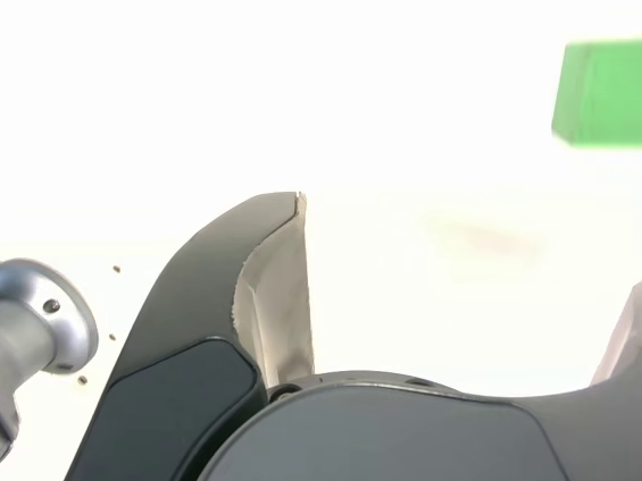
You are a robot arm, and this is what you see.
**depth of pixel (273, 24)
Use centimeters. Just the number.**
22.2

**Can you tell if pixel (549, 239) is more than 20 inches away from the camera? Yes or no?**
No

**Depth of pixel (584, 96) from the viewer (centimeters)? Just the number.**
17.0

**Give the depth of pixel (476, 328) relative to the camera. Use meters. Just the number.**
0.266

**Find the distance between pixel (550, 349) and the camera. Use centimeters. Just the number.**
26.1

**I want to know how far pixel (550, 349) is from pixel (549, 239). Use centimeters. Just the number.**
7.0

